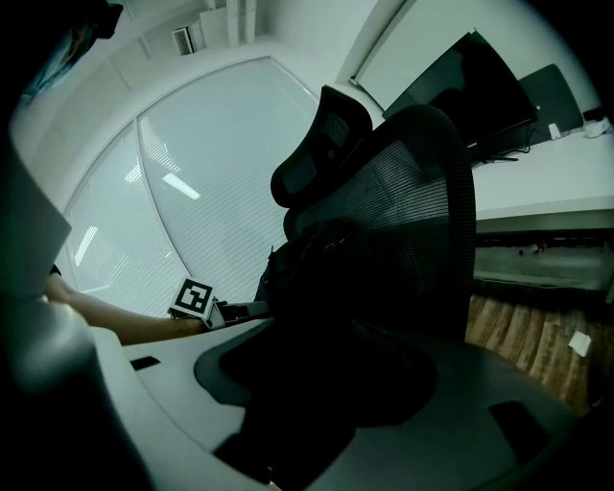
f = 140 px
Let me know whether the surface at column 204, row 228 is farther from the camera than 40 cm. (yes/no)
Yes
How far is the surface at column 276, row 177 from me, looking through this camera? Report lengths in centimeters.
About 43.0 cm
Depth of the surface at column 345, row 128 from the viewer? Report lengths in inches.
About 8.3 in
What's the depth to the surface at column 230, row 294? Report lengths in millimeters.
About 647 mm
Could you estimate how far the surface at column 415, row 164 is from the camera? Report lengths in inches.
About 6.6 in
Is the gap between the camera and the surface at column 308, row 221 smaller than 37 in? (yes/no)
Yes
